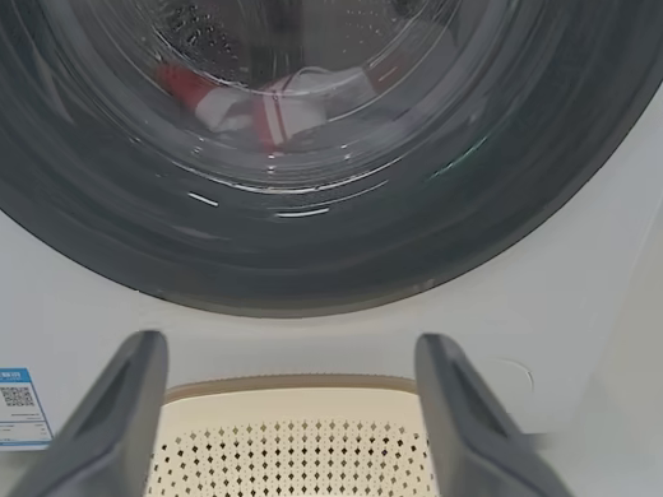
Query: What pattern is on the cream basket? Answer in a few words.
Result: rows of small diamond-shaped holes
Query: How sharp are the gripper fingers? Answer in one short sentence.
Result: The gripper fingers look blurry and out of focus.
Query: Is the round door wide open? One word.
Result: No
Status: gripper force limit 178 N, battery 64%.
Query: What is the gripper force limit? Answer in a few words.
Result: 178 N
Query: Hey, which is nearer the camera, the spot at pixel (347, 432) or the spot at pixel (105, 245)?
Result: The spot at pixel (105, 245).
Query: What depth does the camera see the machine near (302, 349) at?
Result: 51.1 centimetres.
